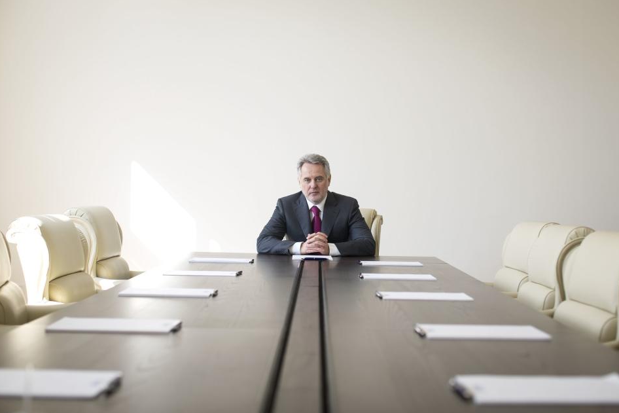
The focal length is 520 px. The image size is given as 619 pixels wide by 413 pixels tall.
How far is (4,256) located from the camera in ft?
8.64

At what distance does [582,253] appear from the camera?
108 inches

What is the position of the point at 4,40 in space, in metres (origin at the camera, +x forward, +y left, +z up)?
(6.77, 4.00, 2.17)

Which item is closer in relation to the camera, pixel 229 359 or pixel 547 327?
pixel 229 359

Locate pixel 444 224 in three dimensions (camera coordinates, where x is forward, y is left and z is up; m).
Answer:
(6.76, -1.76, -0.23)

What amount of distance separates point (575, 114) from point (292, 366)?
22.2 feet

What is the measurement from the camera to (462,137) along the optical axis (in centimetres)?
677

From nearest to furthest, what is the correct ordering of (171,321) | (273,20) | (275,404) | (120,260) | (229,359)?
(275,404) → (229,359) → (171,321) → (120,260) → (273,20)

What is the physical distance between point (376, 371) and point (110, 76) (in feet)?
21.2

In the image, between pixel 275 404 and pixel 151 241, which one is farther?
pixel 151 241

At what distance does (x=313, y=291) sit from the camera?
243 centimetres

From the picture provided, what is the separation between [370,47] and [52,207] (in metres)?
4.65

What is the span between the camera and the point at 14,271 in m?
6.80

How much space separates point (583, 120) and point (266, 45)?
4.30 meters

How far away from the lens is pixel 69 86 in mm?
6784

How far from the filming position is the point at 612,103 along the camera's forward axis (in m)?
6.89

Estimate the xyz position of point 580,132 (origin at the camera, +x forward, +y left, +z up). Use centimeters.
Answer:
(687, -359, 98)

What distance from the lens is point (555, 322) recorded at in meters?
1.90

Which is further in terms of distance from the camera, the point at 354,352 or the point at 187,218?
the point at 187,218

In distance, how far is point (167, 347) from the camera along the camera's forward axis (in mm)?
1506

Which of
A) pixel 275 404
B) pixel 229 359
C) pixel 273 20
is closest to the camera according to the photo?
pixel 275 404

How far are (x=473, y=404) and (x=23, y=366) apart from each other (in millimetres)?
1105

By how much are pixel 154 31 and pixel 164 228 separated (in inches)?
101
